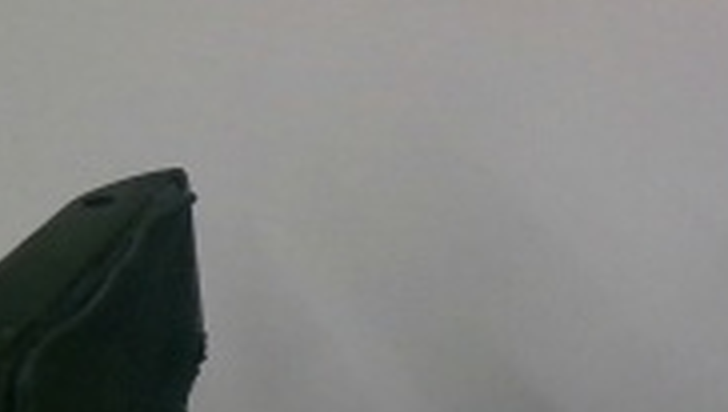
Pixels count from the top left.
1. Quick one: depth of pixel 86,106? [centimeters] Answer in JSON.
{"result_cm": 16.7}
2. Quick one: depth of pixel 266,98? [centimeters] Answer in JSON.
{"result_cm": 17.0}
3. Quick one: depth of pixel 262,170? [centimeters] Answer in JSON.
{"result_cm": 16.0}
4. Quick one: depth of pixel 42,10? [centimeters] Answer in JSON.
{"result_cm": 18.1}
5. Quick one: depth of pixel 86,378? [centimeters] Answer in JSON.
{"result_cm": 7.0}
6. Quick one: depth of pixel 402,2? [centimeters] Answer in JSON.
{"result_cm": 18.7}
